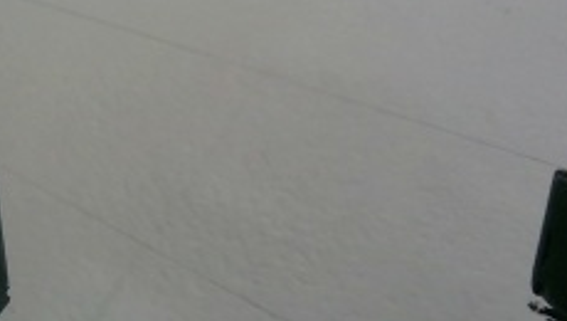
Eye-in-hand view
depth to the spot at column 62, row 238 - 20.6cm.
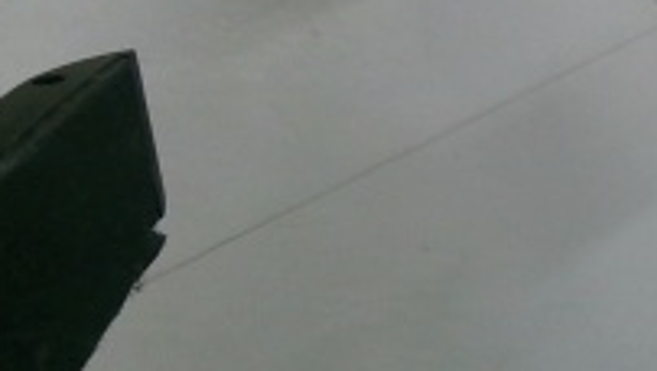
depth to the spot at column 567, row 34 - 18.7cm.
